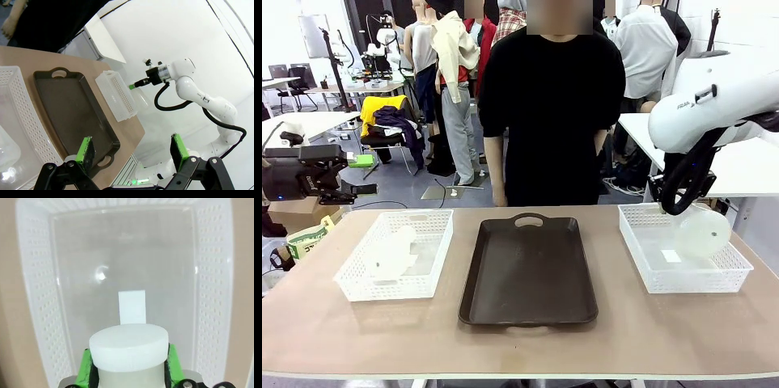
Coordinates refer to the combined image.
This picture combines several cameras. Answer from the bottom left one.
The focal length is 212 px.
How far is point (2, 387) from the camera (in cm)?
31.2
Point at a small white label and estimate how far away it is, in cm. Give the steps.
Position in the image: (131, 307)
Endpoints: (118, 308), (145, 306)
Size in the image = √((145 - 118)² + (308 - 306)²) = 27 px
Actual size ≈ 3.5 cm
Depth = focal length · actual size / size in the image = 212 · 3.5 / 27 = 27.5 cm
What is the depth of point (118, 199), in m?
0.215
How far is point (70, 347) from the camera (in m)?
0.297
